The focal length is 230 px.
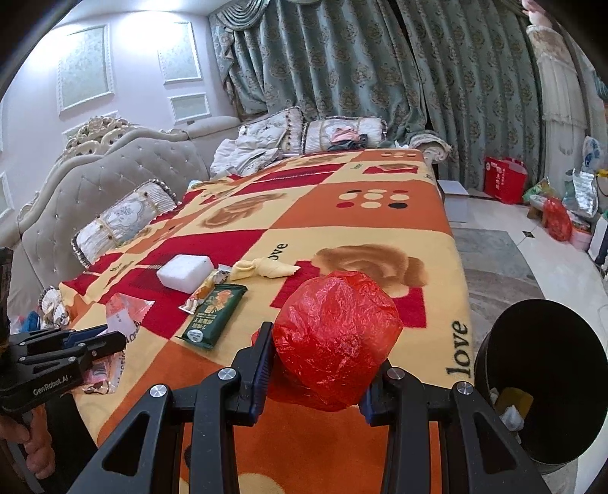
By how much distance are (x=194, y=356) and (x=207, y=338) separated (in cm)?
2.6

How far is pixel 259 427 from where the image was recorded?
0.470ft

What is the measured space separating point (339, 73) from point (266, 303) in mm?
2019

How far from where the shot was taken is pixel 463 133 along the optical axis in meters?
1.399

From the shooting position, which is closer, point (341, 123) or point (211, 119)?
point (341, 123)

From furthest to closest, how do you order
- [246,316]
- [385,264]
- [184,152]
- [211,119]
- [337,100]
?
[211,119]
[337,100]
[184,152]
[385,264]
[246,316]

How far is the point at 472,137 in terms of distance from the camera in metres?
1.390

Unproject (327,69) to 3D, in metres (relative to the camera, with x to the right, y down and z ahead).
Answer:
(0.182, -1.694, 1.438)

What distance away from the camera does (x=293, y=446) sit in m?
0.128

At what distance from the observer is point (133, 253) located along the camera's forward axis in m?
0.661

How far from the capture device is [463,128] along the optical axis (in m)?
1.363

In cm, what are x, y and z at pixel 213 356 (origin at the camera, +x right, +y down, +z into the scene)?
(-9.1, 8.5, 20.8)

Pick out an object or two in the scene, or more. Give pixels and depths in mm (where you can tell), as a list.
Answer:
- black trash bin (547, 384)
- crumpled red plastic bag (334, 338): 78 mm

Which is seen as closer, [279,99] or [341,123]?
[341,123]

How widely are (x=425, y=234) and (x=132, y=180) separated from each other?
1487mm

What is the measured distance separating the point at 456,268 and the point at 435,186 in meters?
0.339

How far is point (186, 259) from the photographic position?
0.328 meters

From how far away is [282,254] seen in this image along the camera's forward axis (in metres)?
0.339
